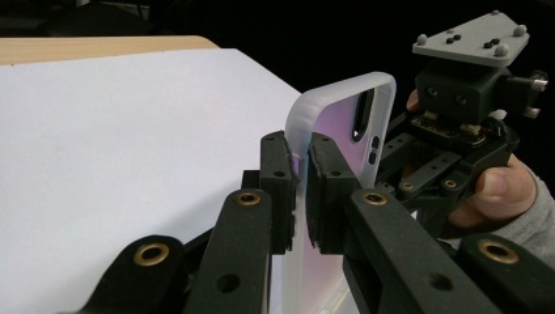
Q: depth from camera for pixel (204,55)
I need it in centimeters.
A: 52.5 centimeters.
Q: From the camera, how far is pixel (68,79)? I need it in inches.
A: 13.1 inches.
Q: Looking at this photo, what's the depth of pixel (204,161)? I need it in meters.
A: 0.325 meters.
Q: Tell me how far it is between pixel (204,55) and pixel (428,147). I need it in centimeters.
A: 44.6 centimeters.
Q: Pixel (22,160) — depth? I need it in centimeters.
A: 23.8 centimeters.
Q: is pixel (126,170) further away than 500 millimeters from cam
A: No.
